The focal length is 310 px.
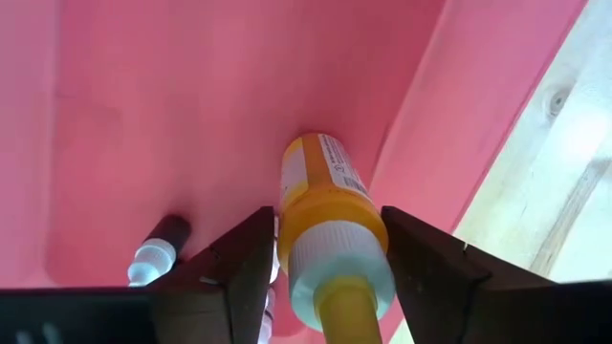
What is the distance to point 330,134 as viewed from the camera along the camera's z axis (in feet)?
0.53

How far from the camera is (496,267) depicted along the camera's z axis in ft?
0.21

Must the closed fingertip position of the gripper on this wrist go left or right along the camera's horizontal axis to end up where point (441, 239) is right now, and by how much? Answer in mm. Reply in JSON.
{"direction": "right", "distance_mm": 24}

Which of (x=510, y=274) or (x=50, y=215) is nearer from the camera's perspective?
(x=510, y=274)

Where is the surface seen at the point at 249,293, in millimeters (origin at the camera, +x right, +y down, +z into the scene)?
(-14, 29, 75)

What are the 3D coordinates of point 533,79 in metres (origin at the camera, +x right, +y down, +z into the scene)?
(0.117, -0.048, 0.158)

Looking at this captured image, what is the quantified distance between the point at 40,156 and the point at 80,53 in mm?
60

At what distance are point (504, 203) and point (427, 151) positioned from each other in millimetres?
62

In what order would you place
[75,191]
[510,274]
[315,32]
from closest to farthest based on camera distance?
[510,274], [315,32], [75,191]

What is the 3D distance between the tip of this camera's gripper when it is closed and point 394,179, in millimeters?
78

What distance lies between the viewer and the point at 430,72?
0.15 meters

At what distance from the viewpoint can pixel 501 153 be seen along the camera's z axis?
0.17 m

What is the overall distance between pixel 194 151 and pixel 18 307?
135 millimetres

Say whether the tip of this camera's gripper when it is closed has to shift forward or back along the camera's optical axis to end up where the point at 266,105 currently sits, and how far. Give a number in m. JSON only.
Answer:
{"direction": "forward", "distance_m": 0.047}

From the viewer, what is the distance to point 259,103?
0.15 metres

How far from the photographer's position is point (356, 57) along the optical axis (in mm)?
149

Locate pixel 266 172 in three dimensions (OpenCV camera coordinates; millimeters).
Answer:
(-21, 0, 169)

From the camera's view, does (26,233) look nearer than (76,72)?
No

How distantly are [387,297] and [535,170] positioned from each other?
15.3cm

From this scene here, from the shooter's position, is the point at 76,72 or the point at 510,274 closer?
the point at 510,274

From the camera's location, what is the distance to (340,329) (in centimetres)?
6.6

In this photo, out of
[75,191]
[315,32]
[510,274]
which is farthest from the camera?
[75,191]

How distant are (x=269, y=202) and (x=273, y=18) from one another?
3.69 inches

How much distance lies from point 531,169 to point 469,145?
42 millimetres

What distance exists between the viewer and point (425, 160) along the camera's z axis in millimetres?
171

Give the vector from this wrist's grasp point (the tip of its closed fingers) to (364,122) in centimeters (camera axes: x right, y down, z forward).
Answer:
(2.0, -4.4, 5.2)

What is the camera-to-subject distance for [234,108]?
156 mm
